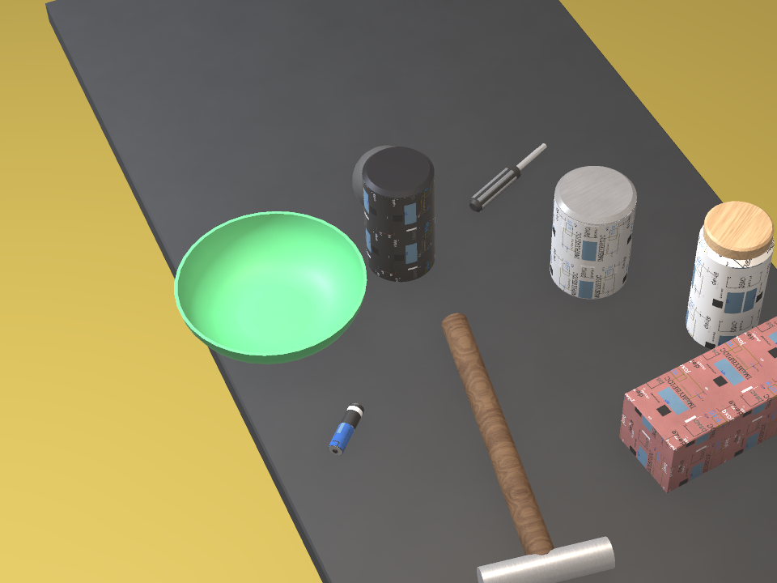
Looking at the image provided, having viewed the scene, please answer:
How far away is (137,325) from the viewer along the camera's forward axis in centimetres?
264.9

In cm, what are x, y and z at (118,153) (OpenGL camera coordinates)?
(-27.7, 14.2, -175.3)

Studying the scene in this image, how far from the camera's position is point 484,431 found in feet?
4.86

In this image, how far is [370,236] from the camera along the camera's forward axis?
1.59 meters

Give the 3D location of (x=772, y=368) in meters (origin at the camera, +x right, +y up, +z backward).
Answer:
(0.329, -0.066, -1.462)

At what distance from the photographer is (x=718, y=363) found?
57.73 inches

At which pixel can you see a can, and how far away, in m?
(592, 231), 1.528 m

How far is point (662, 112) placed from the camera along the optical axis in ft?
9.62

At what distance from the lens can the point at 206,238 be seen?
5.258 feet

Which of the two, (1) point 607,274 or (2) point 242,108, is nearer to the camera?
(1) point 607,274

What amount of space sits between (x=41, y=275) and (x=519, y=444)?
1.41 m

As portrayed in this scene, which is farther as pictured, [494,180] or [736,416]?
[494,180]

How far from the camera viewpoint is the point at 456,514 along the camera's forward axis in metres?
1.45

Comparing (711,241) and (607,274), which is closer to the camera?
(711,241)

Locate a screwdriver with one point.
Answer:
(501, 182)

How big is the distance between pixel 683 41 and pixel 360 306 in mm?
1668

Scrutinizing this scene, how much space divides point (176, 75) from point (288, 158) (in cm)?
18.0

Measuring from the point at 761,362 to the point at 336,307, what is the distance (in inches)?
15.44

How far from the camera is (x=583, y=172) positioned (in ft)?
5.11
